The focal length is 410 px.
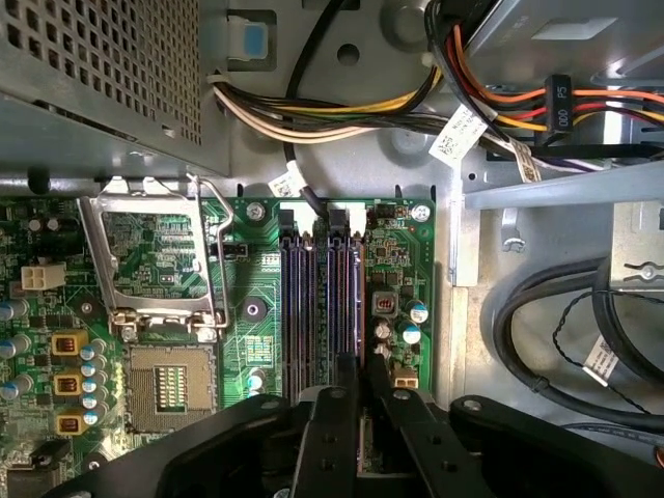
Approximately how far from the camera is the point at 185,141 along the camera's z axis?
13.1 cm

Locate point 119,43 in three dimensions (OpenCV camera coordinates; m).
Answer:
(-0.047, -0.047, 0.089)

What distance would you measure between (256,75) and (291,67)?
1.6 centimetres

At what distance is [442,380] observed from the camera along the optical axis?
198 millimetres

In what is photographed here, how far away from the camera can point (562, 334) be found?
200 millimetres

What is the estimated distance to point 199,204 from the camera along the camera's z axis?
151mm

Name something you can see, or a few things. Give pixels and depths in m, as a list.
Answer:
- open processor socket [166,384]: 0.185 m
- ram [358,311]: 0.160 m

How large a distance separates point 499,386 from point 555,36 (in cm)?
15.5

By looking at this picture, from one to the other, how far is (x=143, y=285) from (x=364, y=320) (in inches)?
3.88

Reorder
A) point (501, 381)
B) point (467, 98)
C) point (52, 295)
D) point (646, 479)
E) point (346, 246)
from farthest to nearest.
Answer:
point (501, 381) > point (52, 295) > point (346, 246) > point (467, 98) > point (646, 479)

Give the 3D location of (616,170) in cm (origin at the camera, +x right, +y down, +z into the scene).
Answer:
(5.7, -1.7, 8.2)

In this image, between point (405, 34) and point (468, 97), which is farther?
point (405, 34)

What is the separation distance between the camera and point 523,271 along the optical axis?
0.196 m

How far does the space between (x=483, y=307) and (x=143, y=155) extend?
0.527 feet

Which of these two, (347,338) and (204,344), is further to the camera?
(204,344)

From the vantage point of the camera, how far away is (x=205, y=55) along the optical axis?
6.00 inches

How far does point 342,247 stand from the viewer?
0.160 metres

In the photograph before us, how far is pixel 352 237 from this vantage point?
161 mm
